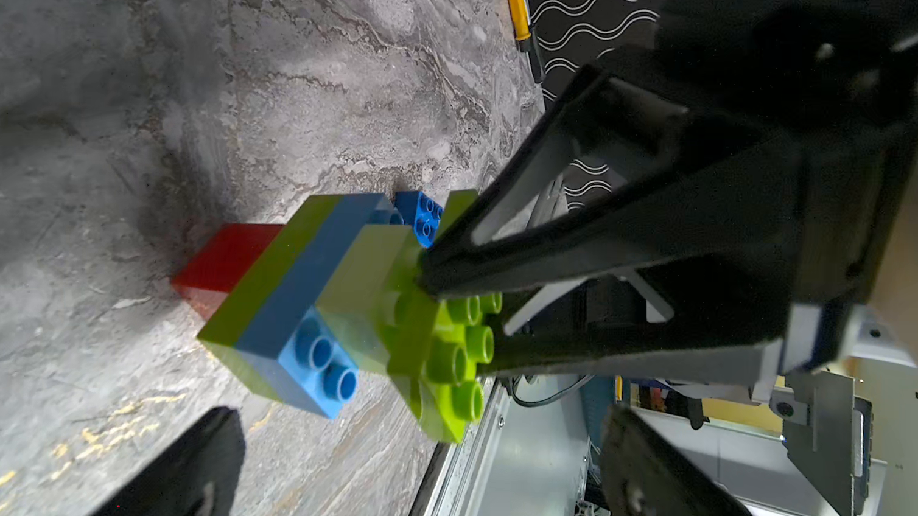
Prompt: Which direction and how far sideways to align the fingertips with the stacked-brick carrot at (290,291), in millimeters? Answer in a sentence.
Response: The horizontal offset in the image from the tool tip to the stacked-brick carrot at (290,291) is 41 millimeters left.

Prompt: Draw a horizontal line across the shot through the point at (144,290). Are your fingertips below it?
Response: Yes.

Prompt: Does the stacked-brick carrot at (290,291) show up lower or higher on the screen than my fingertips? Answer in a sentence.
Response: In the camera image, the stacked-brick carrot at (290,291) appears higher than the fingertips.

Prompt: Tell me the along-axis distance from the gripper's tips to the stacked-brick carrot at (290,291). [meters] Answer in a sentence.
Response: In the pointing direction, the distance still to close between the jaws and the stacked-brick carrot at (290,291) is 0.038 meters.

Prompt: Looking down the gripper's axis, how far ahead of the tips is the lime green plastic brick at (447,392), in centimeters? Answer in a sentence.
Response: Counting only the direction the gripper points, the lime green plastic brick at (447,392) is ahead of the jaw tips by 1.0 centimeters.

